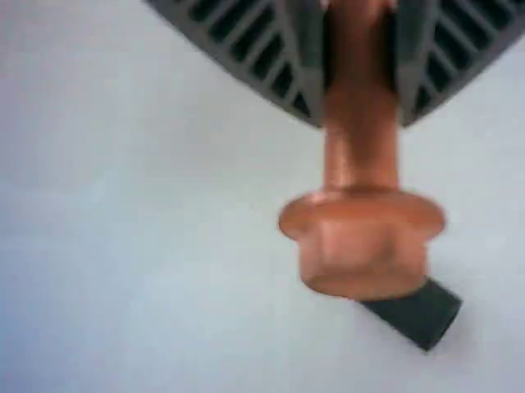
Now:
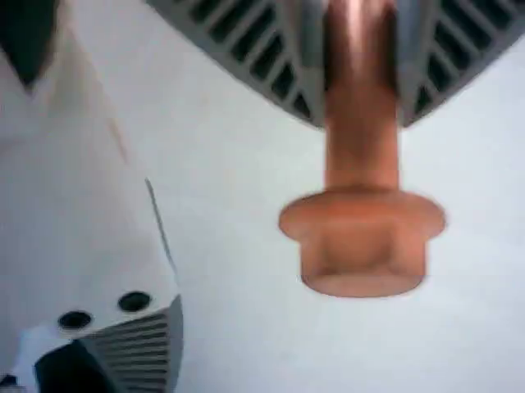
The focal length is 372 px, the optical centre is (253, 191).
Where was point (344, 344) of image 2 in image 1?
[262, 381]
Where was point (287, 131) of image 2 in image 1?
[154, 189]
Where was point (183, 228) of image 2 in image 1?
[78, 296]
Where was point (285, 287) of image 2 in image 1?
[190, 335]
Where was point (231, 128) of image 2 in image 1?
[103, 195]
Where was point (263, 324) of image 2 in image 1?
[178, 378]
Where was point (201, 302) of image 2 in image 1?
[111, 368]
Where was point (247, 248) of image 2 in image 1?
[144, 303]
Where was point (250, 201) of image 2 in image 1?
[136, 258]
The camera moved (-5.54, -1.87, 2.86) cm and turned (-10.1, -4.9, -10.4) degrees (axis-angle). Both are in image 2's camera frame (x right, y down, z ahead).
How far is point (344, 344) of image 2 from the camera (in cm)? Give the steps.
Same point in image 1: (262, 381)
Lens distortion: small
With the camera's turn undone = (262, 381) rotated by (10.1, 4.9, 10.4) degrees = (266, 306)
Disparity in x = 266 - 344 = -78 px
Pixels from centre = 266 - 253 = 13 px
Depth = (focal length · move right - pixels from centre · move ahead) / disparity = (372 · (-5.54) - 13 · 2.86) / (-78) = (-2060.88 - 37.18) / (-78) = -2098.06 / (-78) = 26.9 cm
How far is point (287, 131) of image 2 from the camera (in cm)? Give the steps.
Same point in image 1: (154, 189)
Lens distortion: small
With the camera's turn undone = (154, 189) rotated by (10.1, 4.9, 10.4) degrees = (194, 108)
Disparity in x = 194 - 287 = -93 px
Pixels from centre = 194 - 253 = -59 px
Depth = (focal length · move right - pixels from centre · move ahead) / disparity = (372 · (-5.54) - (-59) · 2.86) / (-93) = (-2060.88 - (-168.74)) / (-93) = -1892.14 / (-93) = 20.3 cm
